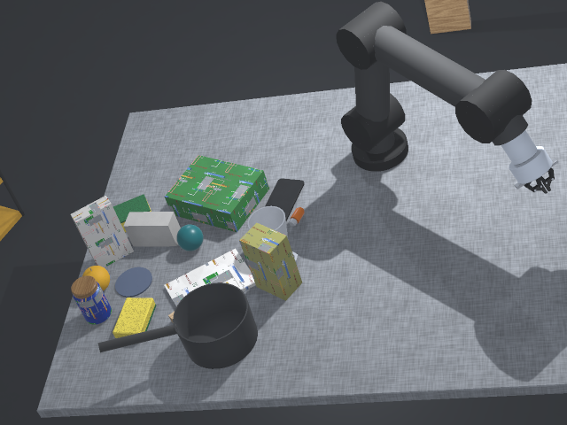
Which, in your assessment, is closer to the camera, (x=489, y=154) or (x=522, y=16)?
(x=489, y=154)

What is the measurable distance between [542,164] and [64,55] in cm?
281.7

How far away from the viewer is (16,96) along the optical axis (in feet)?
15.248

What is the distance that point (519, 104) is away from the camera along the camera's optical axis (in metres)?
2.377

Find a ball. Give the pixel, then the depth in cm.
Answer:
[190,237], 279.0 cm

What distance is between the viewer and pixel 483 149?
9.342 ft

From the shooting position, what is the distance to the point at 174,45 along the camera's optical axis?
463.8 cm

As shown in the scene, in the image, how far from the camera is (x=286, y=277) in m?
2.619

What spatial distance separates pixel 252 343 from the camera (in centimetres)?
256.6

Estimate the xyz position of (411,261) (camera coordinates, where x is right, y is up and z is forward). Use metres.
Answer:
(0.289, -0.111, 2.642)

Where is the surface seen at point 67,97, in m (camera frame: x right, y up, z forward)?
(-0.839, 0.446, 4.555)

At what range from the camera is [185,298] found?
102.30 inches

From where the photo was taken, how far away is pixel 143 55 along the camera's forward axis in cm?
463.9

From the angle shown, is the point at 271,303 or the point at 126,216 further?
the point at 126,216

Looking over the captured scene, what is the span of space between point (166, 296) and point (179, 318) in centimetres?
16.8

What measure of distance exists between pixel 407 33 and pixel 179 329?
6.885ft

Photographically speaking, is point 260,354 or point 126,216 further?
point 126,216

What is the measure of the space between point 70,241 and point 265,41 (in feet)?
3.751

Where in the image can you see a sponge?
[134,316]
